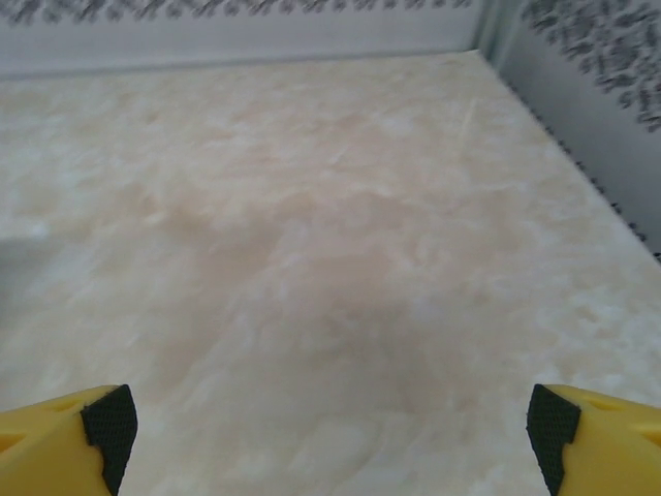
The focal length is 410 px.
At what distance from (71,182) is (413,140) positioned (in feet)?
0.952

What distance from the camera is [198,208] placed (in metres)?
0.308

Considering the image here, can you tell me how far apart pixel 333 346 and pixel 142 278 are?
0.134 meters

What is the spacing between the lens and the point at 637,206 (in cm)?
33.7

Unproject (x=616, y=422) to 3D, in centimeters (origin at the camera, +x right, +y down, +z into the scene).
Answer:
(5.0, 3.0, 7.1)

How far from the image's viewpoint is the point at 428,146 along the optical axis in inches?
14.48

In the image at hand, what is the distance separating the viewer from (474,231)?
0.305 meters

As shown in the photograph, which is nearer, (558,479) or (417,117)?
(558,479)

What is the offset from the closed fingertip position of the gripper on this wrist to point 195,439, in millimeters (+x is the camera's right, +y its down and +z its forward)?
(-70, 61, 114)

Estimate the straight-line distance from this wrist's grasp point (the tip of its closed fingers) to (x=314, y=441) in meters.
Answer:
0.132

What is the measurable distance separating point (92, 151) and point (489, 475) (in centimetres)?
37.3

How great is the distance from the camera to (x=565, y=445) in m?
0.080

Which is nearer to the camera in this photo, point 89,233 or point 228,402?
point 228,402

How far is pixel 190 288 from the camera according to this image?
26.3cm

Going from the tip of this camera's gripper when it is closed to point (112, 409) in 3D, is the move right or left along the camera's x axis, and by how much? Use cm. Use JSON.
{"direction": "left", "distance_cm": 4.7}

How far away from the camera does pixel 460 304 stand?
0.869 ft

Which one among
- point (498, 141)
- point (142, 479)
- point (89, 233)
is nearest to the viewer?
point (142, 479)

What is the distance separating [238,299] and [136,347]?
0.212 ft

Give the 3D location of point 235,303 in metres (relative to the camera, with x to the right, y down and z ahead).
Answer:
(-0.060, 0.032, 0.258)

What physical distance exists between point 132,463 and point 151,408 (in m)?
0.027

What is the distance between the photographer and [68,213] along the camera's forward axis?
29.9 centimetres

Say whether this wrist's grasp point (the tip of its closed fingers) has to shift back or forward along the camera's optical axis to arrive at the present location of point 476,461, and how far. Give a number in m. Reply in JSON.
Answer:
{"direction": "forward", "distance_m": 0.113}

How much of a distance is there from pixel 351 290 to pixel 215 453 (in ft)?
0.403

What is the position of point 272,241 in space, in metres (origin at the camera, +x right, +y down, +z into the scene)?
(-0.042, -0.008, 0.291)

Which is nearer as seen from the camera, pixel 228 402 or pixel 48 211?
pixel 228 402

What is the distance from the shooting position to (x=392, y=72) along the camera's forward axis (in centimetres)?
44.7

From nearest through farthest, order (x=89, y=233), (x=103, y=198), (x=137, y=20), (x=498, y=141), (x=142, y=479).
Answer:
(x=142, y=479), (x=89, y=233), (x=103, y=198), (x=498, y=141), (x=137, y=20)
